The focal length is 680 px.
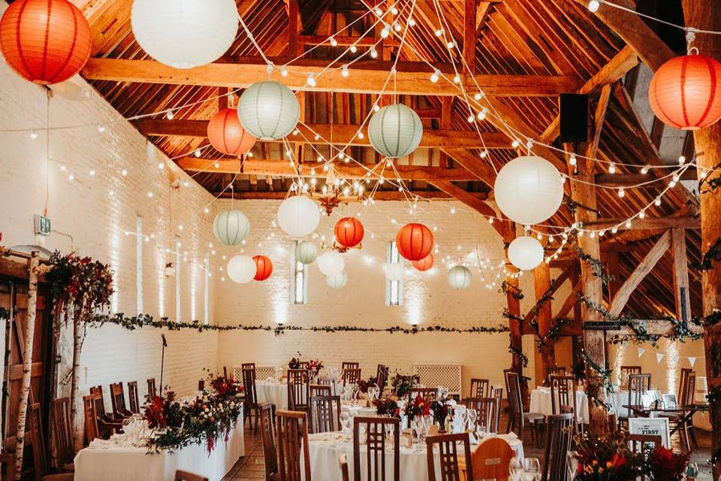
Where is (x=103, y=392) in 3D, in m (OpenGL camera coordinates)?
(-3.28, -1.94, -8.60)

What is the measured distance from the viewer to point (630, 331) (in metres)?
8.61

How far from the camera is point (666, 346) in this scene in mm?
11750

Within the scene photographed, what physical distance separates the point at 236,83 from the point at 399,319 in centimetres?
822

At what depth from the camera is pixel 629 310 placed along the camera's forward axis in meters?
12.9

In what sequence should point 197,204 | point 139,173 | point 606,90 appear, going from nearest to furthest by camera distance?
1. point 606,90
2. point 139,173
3. point 197,204

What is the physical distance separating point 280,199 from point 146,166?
16.5 ft

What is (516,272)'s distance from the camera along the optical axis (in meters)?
13.1

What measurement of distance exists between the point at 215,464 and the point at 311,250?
180 inches

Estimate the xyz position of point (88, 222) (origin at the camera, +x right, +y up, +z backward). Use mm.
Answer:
(-3332, 217, -8289)

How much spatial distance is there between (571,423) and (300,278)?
10.2 metres

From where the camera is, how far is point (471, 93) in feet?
26.2

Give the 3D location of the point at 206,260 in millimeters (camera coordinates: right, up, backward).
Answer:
(-3230, -419, -14203)

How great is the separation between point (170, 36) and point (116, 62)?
5.22m

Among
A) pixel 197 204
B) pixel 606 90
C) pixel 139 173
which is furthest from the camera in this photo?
pixel 197 204

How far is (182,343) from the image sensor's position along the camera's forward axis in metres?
12.1

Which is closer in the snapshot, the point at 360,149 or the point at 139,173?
the point at 139,173

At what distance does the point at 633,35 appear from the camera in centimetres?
536

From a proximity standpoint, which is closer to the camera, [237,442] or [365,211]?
[237,442]

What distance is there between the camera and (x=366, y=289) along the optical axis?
1489 cm

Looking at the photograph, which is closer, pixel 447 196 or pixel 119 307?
pixel 119 307

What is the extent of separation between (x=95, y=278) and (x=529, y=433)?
721 cm

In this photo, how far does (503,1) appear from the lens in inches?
317
